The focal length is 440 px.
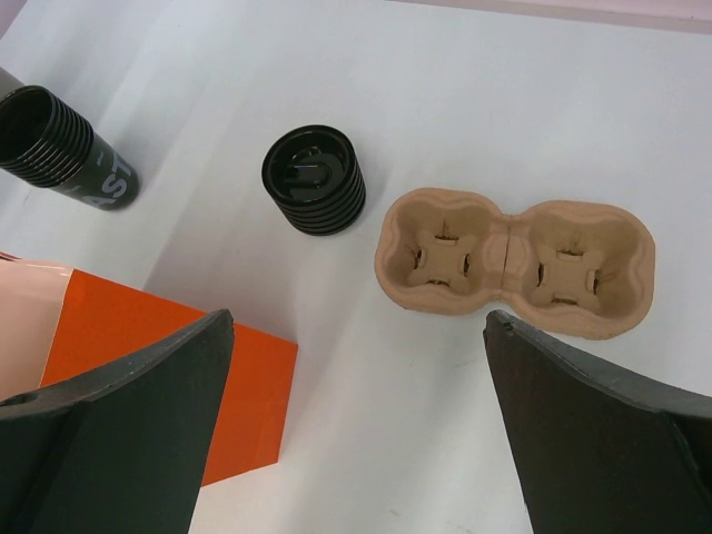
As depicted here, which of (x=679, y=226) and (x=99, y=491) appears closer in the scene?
(x=99, y=491)

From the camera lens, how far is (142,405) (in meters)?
0.09

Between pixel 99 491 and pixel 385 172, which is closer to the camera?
pixel 99 491

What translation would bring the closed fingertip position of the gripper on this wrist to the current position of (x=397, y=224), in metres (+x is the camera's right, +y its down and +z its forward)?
(0.033, -0.057, 0.232)

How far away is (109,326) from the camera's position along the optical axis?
202mm

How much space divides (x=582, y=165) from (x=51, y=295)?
1.436 feet

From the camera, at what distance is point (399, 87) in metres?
0.50

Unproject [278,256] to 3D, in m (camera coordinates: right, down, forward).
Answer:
(-0.088, -0.014, 0.466)

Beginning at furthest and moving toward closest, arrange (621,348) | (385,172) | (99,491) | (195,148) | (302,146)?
1. (195,148)
2. (385,172)
3. (302,146)
4. (621,348)
5. (99,491)

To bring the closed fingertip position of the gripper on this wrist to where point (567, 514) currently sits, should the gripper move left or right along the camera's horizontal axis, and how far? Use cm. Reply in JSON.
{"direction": "right", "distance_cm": 4.5}

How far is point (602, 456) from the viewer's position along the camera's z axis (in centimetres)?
7.7

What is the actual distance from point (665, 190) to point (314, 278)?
344 mm

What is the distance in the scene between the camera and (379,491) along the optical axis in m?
0.37

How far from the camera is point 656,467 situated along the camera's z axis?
0.207 feet

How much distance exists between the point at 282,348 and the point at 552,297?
240mm

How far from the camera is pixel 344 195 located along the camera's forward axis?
40.0 cm

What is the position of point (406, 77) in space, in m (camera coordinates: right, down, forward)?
(0.053, -0.223, 0.502)

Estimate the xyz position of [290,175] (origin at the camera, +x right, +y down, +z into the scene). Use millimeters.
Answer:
(-68, -91, 419)

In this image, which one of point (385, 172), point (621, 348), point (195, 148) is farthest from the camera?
point (195, 148)

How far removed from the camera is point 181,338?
11.4 cm

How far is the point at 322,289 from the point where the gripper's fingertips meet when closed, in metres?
0.30

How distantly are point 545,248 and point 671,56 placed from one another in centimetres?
26.1

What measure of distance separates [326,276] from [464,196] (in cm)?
16.0

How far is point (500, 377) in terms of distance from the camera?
136 millimetres

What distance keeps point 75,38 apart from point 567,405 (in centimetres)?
84.3

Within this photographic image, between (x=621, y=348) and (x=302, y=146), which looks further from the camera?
(x=302, y=146)

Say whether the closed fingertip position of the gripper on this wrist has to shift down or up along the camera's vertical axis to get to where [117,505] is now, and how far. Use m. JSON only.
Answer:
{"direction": "down", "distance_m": 0.027}
